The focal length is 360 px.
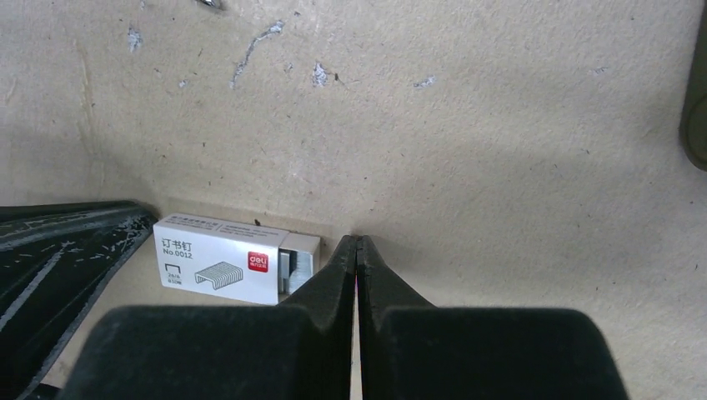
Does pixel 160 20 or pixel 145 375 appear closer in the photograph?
pixel 145 375

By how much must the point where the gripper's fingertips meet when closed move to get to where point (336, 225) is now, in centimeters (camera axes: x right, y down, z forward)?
(-0.8, -0.7, 0.1)

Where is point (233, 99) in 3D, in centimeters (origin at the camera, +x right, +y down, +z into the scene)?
(-4.8, -4.0, 13.6)

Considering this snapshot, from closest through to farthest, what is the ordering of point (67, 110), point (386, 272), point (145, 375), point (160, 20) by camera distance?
point (145, 375) < point (386, 272) < point (160, 20) < point (67, 110)

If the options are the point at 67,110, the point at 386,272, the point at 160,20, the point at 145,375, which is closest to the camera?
the point at 145,375

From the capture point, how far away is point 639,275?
0.139m

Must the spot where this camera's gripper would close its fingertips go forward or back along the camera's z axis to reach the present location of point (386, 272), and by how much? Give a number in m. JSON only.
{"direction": "back", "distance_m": 0.048}

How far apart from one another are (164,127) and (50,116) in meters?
0.052

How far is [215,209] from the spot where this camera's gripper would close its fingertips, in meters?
0.063

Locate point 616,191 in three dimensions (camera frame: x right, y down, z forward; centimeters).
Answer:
(9.1, -0.5, 12.8)

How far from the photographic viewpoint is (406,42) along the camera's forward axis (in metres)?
0.119

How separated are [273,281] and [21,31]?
0.136 m

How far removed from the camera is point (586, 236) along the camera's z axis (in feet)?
0.447

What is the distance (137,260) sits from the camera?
0.577ft

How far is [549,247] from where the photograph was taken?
140mm

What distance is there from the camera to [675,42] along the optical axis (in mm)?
108

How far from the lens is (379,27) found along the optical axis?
4.67 inches

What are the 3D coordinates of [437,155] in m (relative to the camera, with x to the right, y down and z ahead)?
(0.028, -0.019, 0.133)

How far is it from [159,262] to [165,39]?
89 mm

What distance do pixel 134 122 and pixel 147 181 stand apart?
2.6 cm

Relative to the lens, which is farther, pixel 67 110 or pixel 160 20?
pixel 67 110

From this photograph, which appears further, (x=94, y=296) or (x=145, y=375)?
(x=94, y=296)

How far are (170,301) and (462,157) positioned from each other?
0.158 meters

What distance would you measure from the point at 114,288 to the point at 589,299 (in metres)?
0.225

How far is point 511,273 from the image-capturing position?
0.148 metres

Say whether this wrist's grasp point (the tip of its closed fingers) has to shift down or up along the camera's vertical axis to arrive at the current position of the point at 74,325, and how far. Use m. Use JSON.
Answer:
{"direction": "down", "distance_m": 0.031}

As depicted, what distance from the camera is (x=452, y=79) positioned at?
12.1 cm
